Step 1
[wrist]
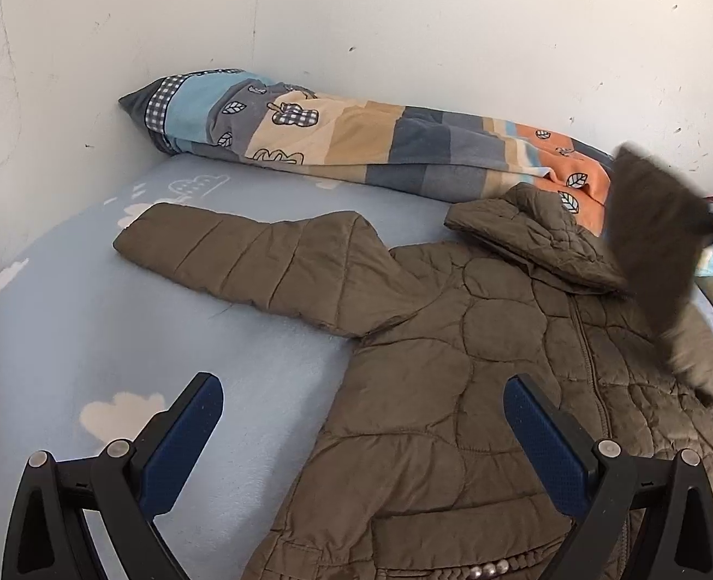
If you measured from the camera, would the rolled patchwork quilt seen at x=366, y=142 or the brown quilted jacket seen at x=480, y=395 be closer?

brown quilted jacket

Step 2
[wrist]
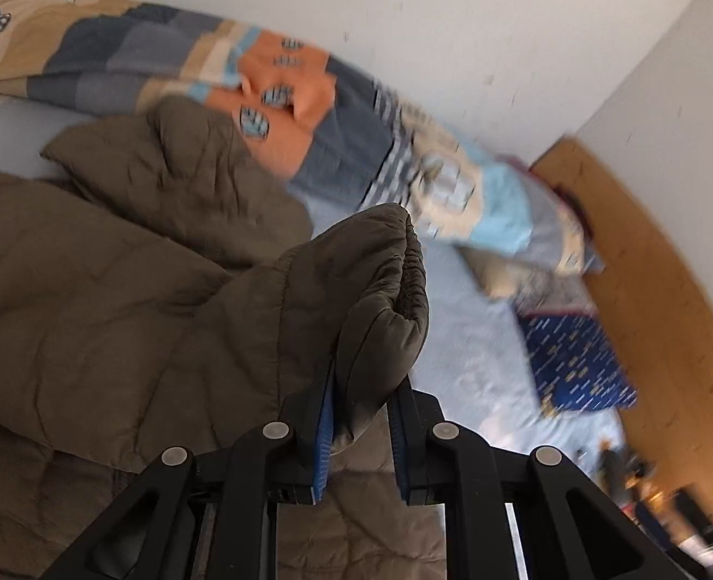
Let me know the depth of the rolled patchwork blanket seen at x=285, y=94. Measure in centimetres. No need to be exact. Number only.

43

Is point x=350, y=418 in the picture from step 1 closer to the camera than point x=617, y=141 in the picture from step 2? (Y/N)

Y

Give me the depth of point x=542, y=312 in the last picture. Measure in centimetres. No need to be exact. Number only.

66

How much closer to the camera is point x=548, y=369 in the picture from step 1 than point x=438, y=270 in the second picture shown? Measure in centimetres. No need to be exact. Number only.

36

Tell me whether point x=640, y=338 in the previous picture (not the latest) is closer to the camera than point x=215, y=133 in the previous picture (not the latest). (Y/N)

Y

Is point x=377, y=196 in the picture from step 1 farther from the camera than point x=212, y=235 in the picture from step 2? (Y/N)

Y

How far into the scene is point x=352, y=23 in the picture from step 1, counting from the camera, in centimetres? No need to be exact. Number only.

80

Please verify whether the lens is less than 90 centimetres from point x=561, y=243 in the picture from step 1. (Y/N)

Y

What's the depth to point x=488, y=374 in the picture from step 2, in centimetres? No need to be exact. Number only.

53

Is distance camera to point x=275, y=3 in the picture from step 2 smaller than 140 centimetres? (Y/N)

Y

